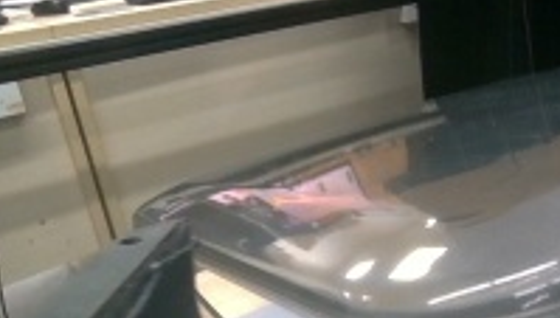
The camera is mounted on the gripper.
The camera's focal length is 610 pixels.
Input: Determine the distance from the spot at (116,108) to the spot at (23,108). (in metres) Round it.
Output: 0.2 m
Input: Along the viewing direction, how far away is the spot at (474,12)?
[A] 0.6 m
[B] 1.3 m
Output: B
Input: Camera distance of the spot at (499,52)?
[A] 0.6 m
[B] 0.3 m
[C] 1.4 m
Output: C
